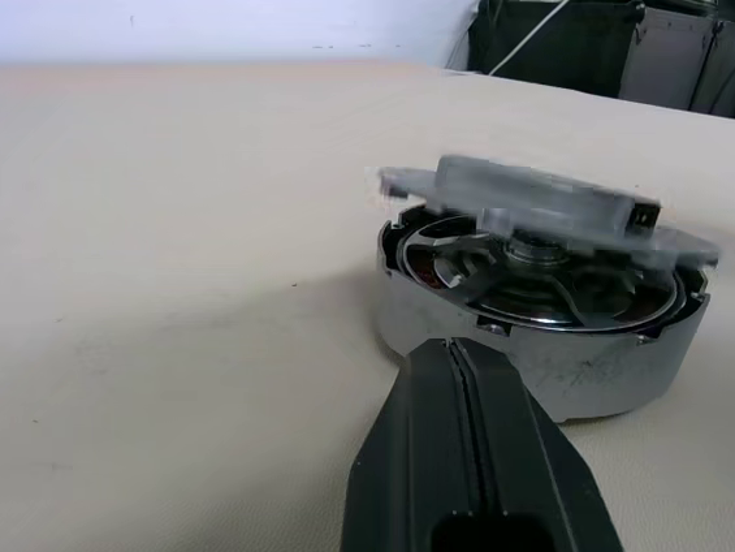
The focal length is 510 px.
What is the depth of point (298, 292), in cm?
17.9
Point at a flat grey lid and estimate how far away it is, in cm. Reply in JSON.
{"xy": [549, 210], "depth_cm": 12.0}
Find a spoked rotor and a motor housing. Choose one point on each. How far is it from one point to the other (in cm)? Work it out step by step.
Spoked rotor: pixel (536, 279), depth ≈ 13.6 cm
Motor housing: pixel (562, 366), depth ≈ 12.3 cm
Gap in the image plane ≈ 2.2 cm
Depth gap = 13.6 - 12.3 = 1.3 cm
Straight-line distance = sqrt(gap in the image plane^2 + depth gap^2) = sqrt(2.2^2 + 1.3^2) = 2.6 cm
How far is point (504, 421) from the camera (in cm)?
6.8
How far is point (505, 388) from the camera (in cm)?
7.4
